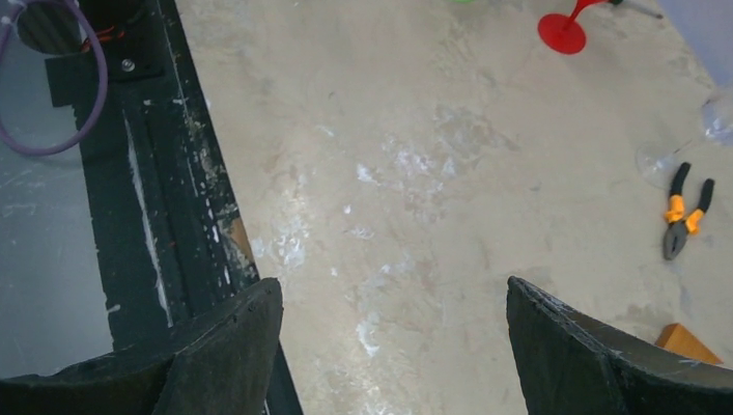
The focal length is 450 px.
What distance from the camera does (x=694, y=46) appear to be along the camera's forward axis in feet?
2.155

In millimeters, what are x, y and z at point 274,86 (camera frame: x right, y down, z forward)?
(-109, -144, 546)

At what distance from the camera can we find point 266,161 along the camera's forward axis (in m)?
0.509

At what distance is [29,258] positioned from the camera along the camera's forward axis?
44.4cm

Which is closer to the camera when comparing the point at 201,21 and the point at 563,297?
the point at 563,297

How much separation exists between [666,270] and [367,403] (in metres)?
0.382

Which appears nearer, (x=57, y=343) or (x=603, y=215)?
(x=57, y=343)

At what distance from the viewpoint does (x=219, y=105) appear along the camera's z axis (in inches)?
20.84

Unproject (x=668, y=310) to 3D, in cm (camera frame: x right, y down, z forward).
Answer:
(34.8, 11.9, 48.9)

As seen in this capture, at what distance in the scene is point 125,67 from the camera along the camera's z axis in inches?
20.79

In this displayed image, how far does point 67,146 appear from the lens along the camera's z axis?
47.0cm

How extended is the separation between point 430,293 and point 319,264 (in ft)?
0.393

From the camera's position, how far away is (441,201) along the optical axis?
0.512m

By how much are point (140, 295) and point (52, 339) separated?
78 mm

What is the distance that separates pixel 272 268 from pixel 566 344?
0.399 m

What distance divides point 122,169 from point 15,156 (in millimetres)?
104

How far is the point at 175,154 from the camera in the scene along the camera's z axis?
1.652 ft

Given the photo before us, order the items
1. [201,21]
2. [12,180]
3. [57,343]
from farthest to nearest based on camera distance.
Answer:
1. [201,21]
2. [12,180]
3. [57,343]

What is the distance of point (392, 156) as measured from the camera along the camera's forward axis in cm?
52.8

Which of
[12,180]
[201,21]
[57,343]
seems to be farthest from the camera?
[201,21]

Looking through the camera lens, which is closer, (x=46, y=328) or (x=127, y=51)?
(x=46, y=328)

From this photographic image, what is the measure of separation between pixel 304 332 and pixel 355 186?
0.166 metres

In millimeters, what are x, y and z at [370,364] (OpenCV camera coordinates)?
(5, 153, 438)
